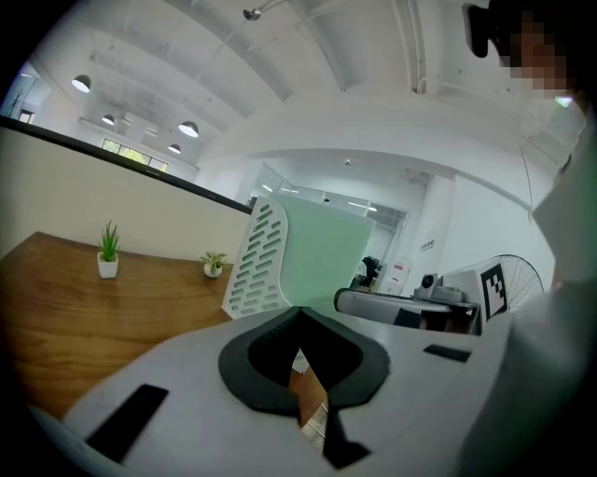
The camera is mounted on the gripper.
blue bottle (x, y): Not visible
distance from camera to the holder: 0.3 meters
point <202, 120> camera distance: 3.1 meters
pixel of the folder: <322, 252>
